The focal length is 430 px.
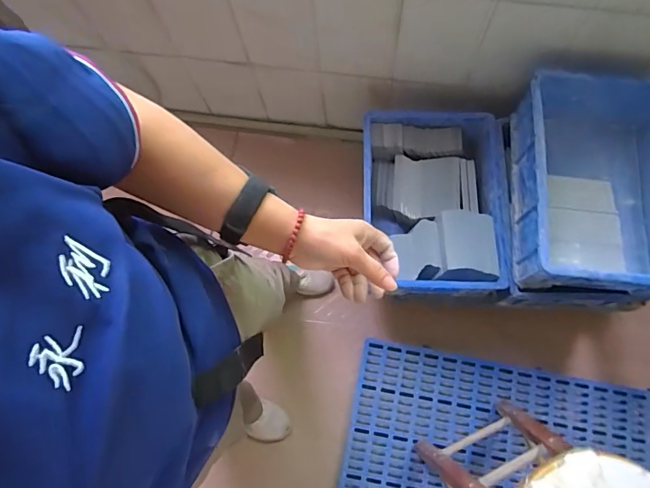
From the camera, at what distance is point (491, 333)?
1522mm

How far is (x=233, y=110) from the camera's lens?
4.834 feet

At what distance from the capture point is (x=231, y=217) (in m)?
0.412

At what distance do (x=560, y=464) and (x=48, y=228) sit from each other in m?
0.706

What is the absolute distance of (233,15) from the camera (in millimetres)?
1067

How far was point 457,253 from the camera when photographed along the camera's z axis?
42.01 inches

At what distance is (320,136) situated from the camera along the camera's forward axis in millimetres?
1506

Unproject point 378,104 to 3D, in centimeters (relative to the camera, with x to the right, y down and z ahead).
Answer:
(16.3, -42.2, 129.4)

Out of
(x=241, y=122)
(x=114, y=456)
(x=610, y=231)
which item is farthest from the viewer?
(x=241, y=122)

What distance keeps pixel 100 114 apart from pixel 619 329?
163.9cm

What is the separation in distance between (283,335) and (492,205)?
710mm

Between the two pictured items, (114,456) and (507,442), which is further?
(507,442)

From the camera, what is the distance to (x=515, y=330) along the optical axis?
149.4 centimetres

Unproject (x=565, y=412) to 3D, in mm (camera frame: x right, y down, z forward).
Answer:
(687, 479, 1182)

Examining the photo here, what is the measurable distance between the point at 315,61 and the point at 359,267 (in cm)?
89.7

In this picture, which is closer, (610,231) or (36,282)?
(36,282)

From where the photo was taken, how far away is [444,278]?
3.402 feet

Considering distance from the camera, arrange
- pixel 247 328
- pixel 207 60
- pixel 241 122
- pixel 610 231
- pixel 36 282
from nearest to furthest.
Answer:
1. pixel 36 282
2. pixel 247 328
3. pixel 610 231
4. pixel 207 60
5. pixel 241 122

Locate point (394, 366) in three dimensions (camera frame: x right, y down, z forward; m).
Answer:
(0.205, 0.356, 1.238)

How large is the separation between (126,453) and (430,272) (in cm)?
94.2

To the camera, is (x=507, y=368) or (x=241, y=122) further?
(x=241, y=122)

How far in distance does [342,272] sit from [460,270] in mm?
622

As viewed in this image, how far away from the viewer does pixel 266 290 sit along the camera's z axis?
0.698 meters
